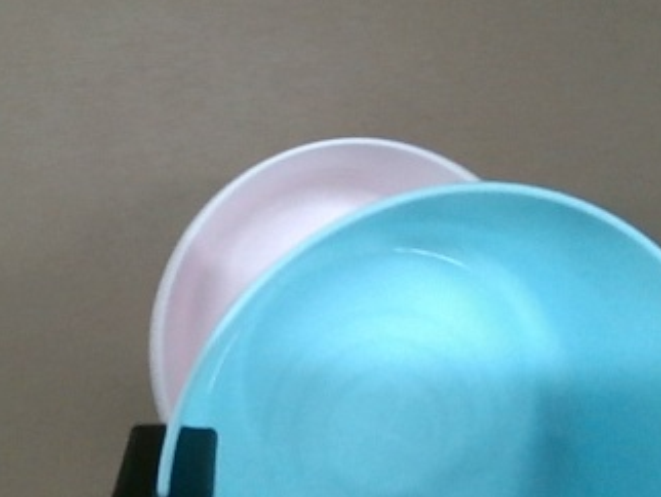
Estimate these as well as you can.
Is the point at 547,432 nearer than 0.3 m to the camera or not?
Yes.
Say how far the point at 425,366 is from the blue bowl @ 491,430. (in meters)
Roughly 0.020 m.
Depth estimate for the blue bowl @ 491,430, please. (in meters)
Roughly 0.187 m.
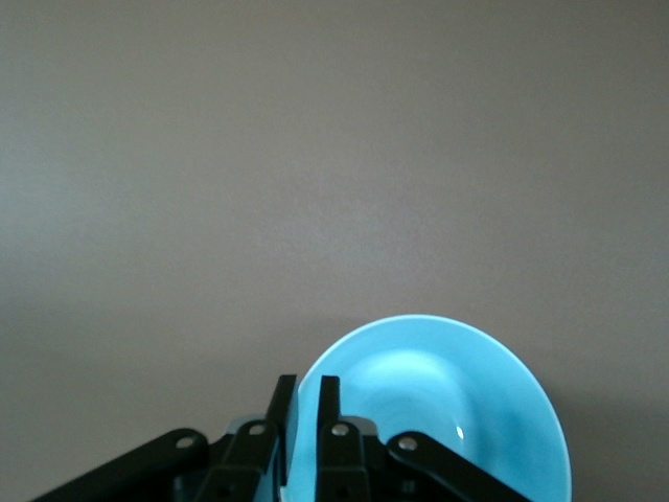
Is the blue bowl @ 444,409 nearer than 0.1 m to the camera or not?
No.
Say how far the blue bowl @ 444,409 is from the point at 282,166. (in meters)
Roughly 0.177 m.
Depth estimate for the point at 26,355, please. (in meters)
Roughly 0.280 m.
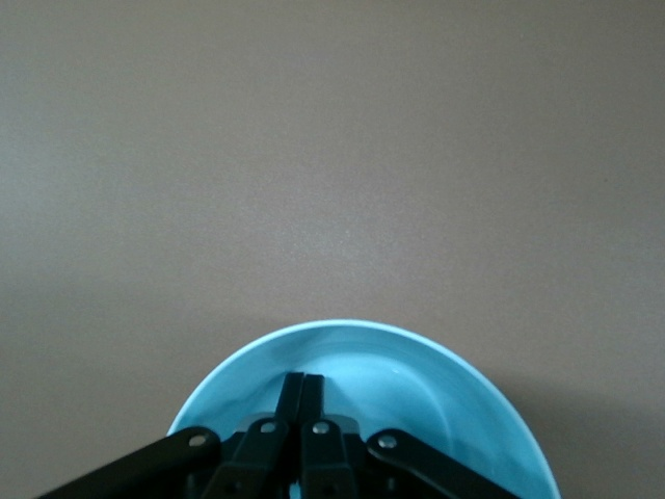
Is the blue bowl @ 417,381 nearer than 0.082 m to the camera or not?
No.
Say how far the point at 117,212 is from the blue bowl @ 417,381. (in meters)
Roughly 0.162 m.
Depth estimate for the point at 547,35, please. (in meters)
Roughly 0.190 m.
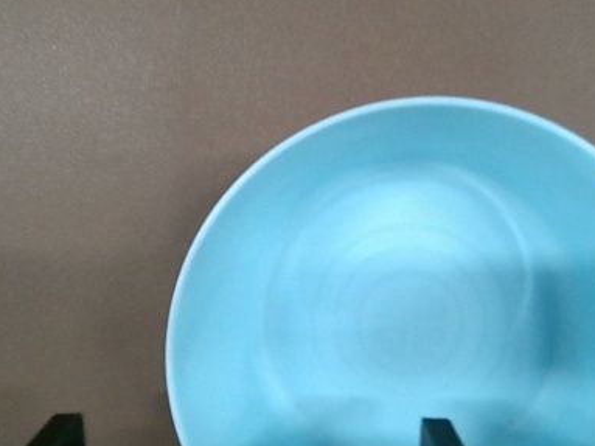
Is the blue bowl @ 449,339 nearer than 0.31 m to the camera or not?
Yes.
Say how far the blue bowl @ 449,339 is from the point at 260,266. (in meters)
Roughly 0.059 m.
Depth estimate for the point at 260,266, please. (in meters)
Roughly 0.170 m.
